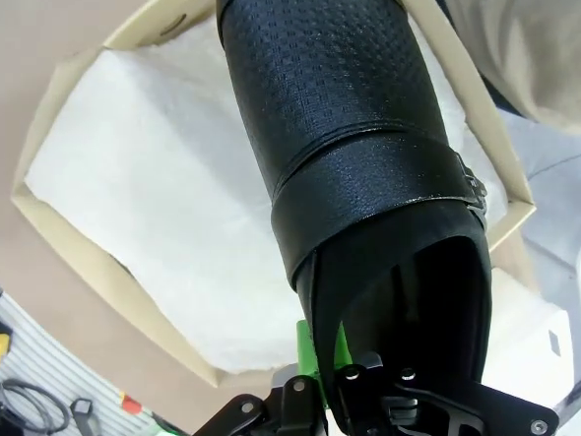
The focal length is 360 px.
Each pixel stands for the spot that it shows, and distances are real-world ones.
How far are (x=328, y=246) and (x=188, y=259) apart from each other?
0.250m

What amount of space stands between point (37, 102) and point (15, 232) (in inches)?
6.66

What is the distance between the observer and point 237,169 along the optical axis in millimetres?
248

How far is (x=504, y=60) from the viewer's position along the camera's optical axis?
1.243ft

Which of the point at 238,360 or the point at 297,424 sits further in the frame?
the point at 238,360

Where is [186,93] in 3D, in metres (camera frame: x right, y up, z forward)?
(-0.069, 0.083, 0.221)

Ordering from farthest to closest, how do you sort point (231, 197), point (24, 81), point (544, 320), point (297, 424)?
point (544, 320) > point (24, 81) > point (231, 197) > point (297, 424)

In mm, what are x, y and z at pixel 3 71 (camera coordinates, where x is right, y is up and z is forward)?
(-326, 167, 286)

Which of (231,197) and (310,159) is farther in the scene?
(231,197)

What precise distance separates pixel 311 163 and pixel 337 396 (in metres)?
0.070

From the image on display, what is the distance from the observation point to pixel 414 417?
9.3 centimetres

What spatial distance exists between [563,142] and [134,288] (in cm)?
144.0

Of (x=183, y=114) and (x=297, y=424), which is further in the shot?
(x=183, y=114)

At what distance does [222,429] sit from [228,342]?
305mm

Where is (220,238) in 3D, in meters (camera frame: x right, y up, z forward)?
(-0.056, -0.016, 0.281)

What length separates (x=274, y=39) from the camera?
108 mm

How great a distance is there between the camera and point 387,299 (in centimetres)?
13.3

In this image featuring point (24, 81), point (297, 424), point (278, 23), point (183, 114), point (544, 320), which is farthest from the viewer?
point (544, 320)

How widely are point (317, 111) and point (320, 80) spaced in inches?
0.41

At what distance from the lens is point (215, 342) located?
1.271 ft

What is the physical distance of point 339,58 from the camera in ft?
0.339

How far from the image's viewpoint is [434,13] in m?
0.231

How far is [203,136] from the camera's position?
234mm
